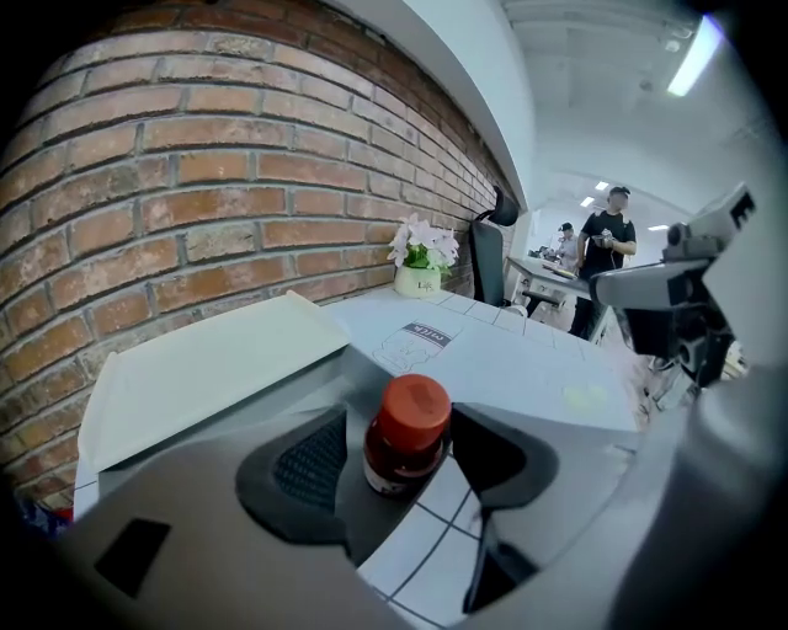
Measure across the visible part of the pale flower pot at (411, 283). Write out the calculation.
Actual size ≈ 11.8 cm
Edges: (395, 280), (439, 285)
Size in pixels = √((439 - 395)² + (285 - 280)²) = 44 px
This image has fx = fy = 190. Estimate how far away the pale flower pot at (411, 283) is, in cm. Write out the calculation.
Distance = focal length × actual size / size in pixels = 190 × 11.8 / 44 = 51.0 cm
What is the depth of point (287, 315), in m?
0.191
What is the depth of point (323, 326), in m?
0.181
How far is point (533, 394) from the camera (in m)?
0.207
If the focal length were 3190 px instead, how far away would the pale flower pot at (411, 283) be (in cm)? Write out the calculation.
Distance = focal length × actual size / size in pixels = 3190 × 11.8 / 44 = 855.5 cm
